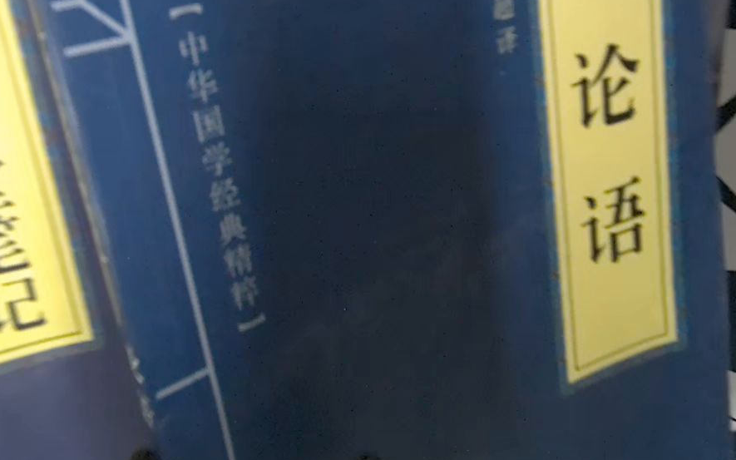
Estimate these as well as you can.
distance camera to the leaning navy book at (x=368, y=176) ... 9.8 cm
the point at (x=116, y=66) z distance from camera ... 6.9 cm
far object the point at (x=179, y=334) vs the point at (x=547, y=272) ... The point at (x=547, y=272)
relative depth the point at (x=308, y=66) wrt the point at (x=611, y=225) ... -4.5 cm
